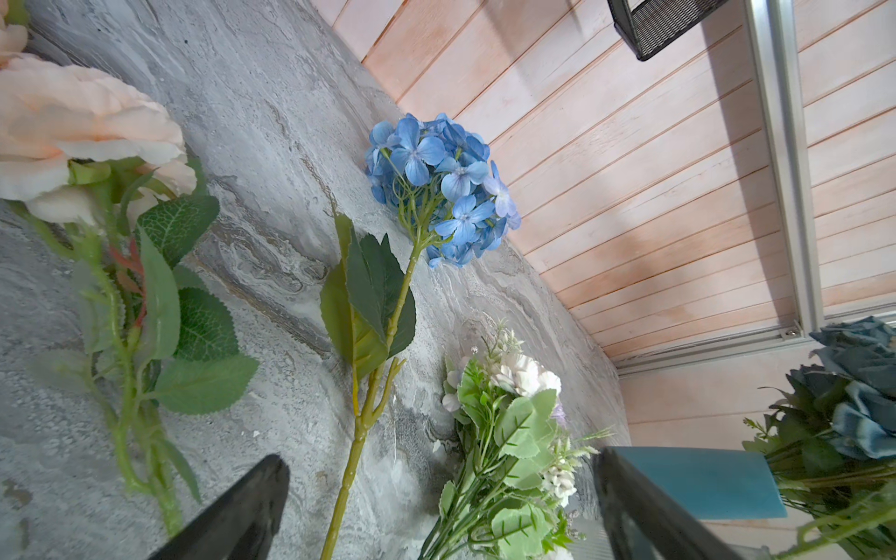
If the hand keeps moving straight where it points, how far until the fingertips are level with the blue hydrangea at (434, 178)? 22.2 cm
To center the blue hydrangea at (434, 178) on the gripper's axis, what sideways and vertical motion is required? 0.1 cm to the left, 4.6 cm up
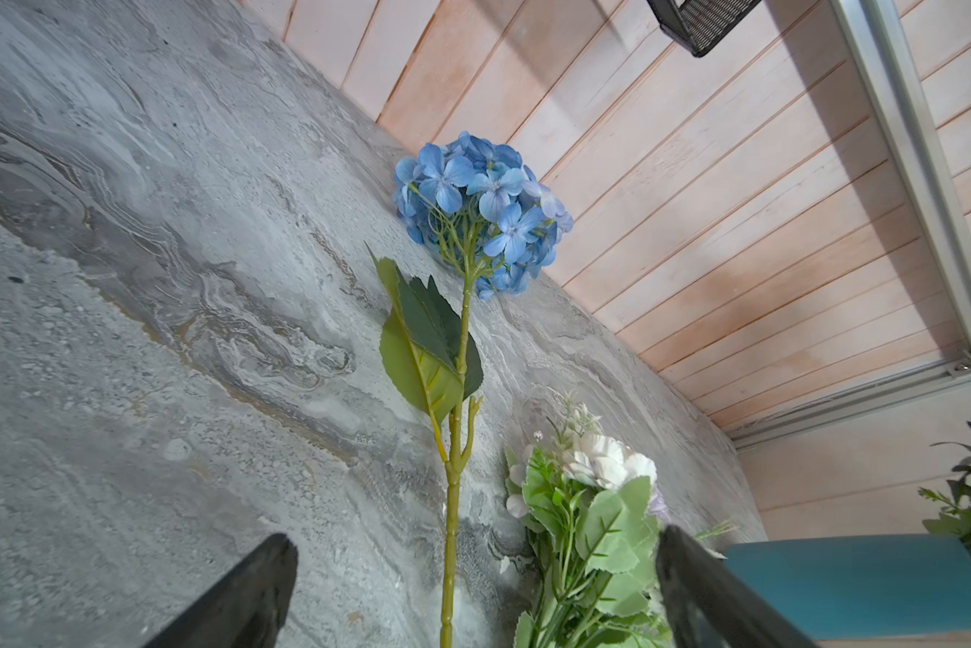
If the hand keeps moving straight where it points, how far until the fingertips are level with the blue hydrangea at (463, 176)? 24.5 cm
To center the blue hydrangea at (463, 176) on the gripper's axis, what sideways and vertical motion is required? 0.4 cm to the left, 6.5 cm up
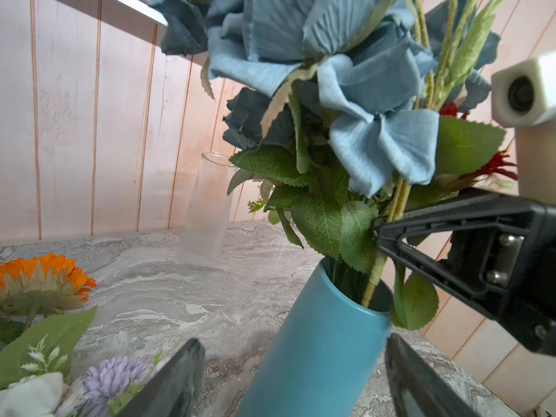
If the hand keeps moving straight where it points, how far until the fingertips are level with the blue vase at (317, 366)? 4.9 cm
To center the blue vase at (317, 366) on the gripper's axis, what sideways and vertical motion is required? 2.0 cm to the right, 8.9 cm down
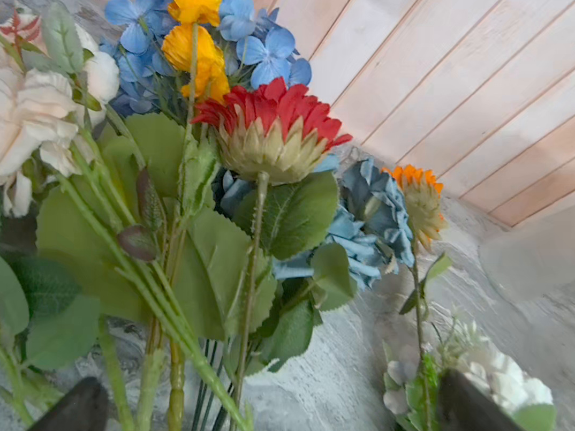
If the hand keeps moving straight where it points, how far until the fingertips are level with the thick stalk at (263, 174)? 14.8 cm
